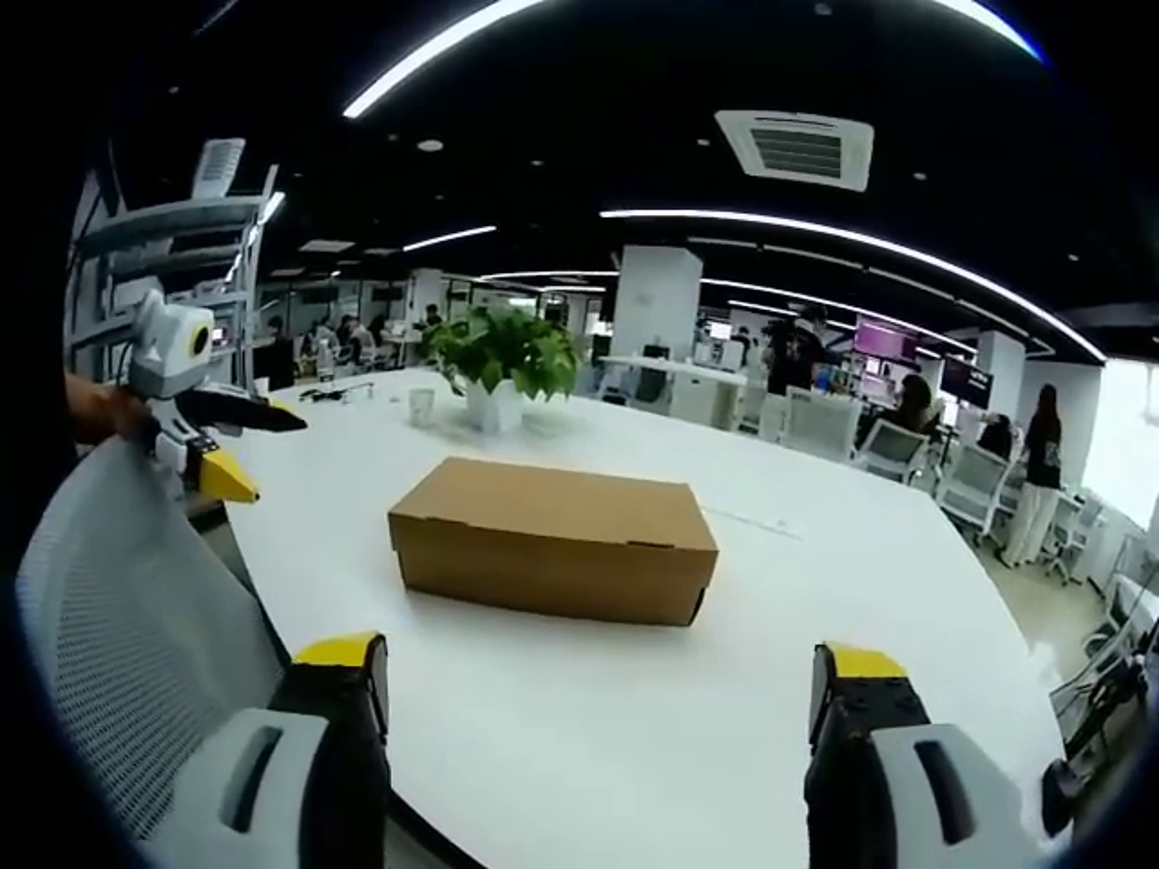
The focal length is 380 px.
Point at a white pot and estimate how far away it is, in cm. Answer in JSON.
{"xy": [497, 411], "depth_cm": 86.4}
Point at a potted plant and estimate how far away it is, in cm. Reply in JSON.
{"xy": [504, 357], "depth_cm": 78.7}
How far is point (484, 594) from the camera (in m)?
0.34
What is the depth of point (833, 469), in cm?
92.7
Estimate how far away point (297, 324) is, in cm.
462.4
